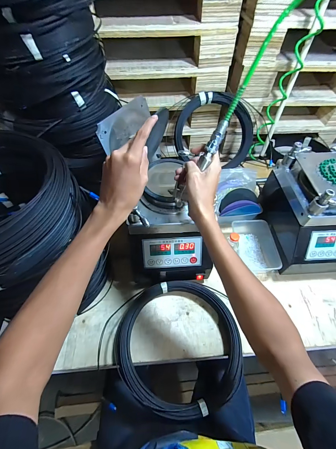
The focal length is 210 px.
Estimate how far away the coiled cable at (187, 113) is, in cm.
87.4
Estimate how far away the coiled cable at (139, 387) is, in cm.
54.3
